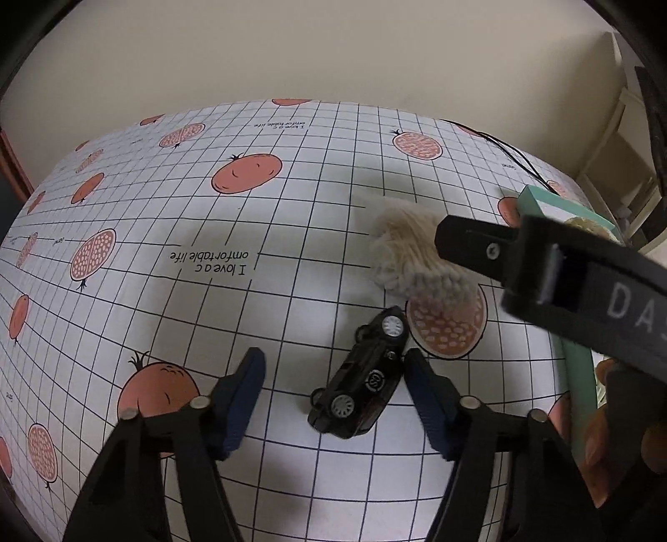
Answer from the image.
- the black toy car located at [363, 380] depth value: 11 cm
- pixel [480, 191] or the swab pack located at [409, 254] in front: the swab pack located at [409, 254]
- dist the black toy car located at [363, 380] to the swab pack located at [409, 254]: 8 cm
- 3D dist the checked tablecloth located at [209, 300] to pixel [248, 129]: 24 cm
